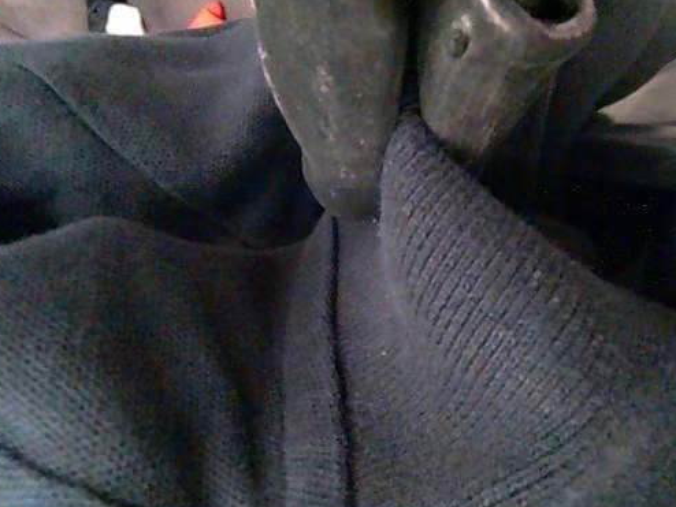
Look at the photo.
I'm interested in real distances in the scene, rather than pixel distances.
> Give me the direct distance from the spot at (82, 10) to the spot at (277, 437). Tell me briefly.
The distance is about 96.5 cm.
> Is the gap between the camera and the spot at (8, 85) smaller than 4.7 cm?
No
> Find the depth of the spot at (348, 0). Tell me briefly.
It's about 5.3 cm away.
